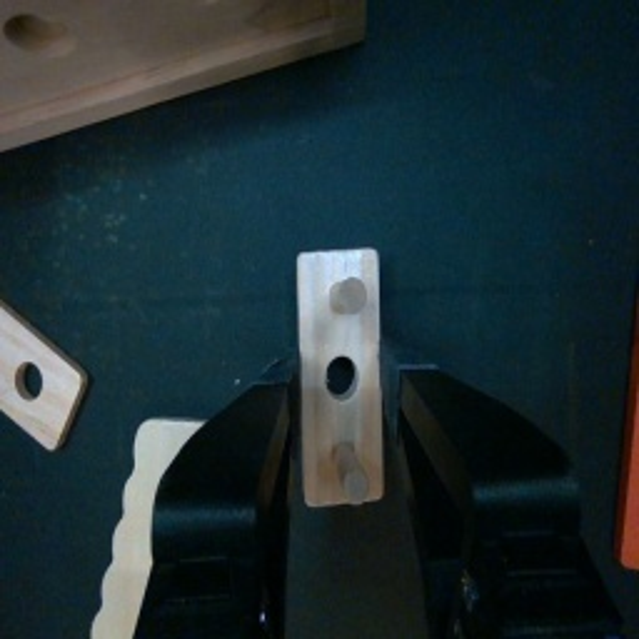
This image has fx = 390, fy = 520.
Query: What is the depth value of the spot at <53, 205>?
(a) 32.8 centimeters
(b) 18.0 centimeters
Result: (b) 18.0 centimeters
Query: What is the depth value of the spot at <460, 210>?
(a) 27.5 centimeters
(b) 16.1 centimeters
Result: (b) 16.1 centimeters
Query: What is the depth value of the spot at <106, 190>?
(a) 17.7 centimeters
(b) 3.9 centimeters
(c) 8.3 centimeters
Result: (a) 17.7 centimeters
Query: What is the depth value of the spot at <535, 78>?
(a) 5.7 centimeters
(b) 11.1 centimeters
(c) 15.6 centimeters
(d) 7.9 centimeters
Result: (c) 15.6 centimeters
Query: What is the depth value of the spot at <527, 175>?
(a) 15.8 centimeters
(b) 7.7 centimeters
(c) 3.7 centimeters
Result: (a) 15.8 centimeters
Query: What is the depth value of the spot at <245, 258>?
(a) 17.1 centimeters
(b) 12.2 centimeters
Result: (a) 17.1 centimeters
